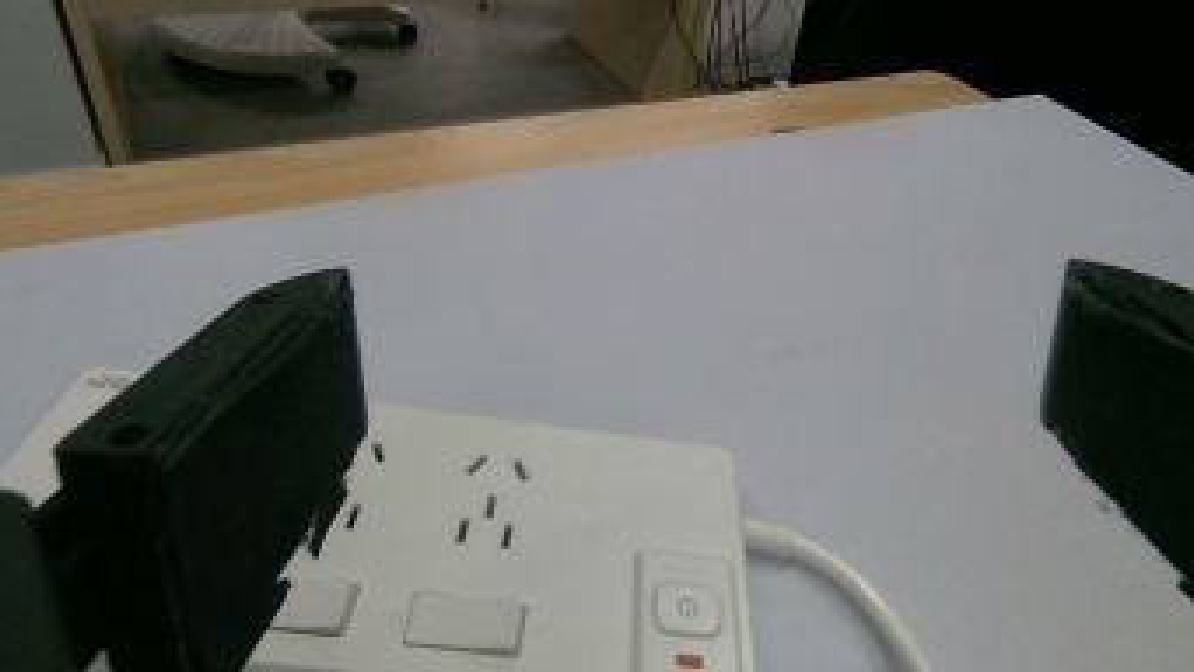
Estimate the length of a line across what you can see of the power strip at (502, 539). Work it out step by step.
Physical size ~ 12.0 cm
Endpoints: (323, 539), (740, 539)
Size in pixels = 740 - 323 = 417 px
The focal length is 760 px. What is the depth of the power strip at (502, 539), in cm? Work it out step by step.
Depth = focal length * physical size / size in pixels = 760 * 12.0 / 417 = 21.9 cm
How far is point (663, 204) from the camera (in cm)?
41.9
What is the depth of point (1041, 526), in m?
0.278
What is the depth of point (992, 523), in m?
0.276
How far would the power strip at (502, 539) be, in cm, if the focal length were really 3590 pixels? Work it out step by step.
Depth = focal length * physical size / size in pixels = 3590 * 12.0 / 417 = 103.3 cm
